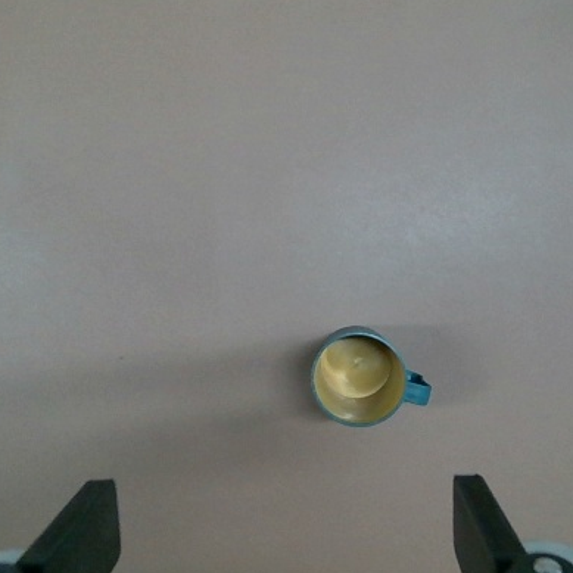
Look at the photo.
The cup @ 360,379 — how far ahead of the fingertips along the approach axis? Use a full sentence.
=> The approach-axis offset between the TCP and the cup @ 360,379 is 40.2 centimeters.
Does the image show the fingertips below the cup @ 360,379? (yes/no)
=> Yes.
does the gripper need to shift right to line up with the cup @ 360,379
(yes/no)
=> yes
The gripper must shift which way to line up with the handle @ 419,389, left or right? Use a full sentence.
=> Compared with the jaws, the handle @ 419,389 is off to the right.
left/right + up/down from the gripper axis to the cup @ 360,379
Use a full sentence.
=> In the gripper's frame, pointing the fingers straight at the cup @ 360,379 calls for a shift of 4.9 centimeters to the right and 8.9 centimeters down.
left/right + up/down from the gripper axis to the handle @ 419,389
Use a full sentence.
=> To line the gripper up with the handle @ 419,389 in its own frame, it should move 9.5 centimeters to the right and 7.7 centimeters down.
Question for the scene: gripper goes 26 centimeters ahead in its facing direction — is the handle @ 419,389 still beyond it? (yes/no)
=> yes
